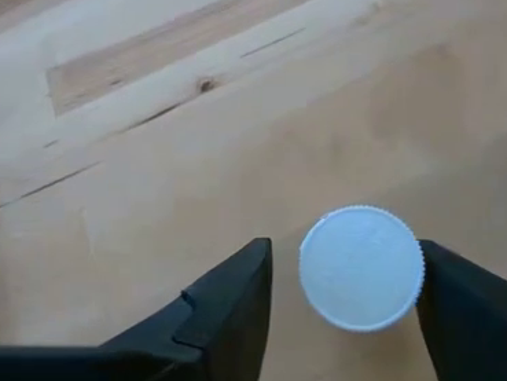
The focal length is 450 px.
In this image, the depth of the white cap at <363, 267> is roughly 9 cm.
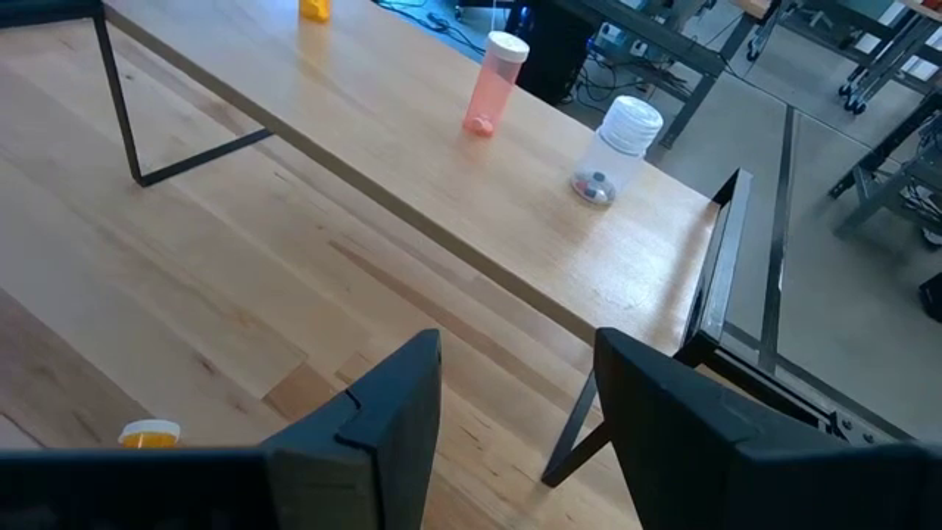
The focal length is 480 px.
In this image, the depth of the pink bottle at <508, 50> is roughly 28 cm.
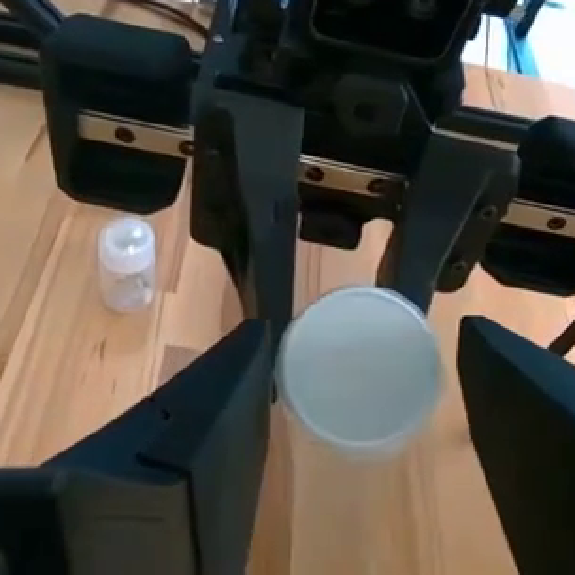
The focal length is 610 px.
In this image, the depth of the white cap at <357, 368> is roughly 10 cm.
